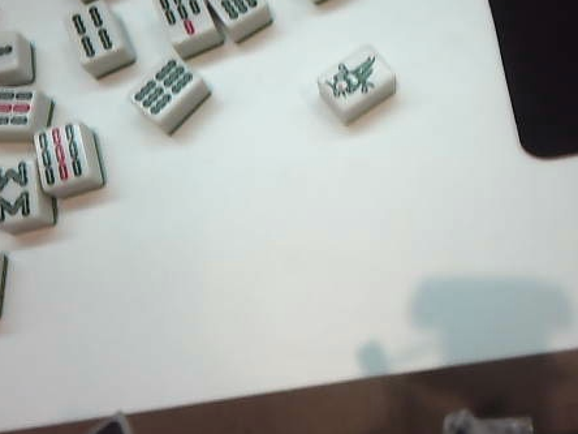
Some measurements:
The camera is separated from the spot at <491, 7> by 0.395 m.
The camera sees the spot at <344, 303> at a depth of 0.365 m.
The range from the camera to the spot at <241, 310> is 0.376 m.
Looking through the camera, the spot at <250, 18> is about 0.407 m away.
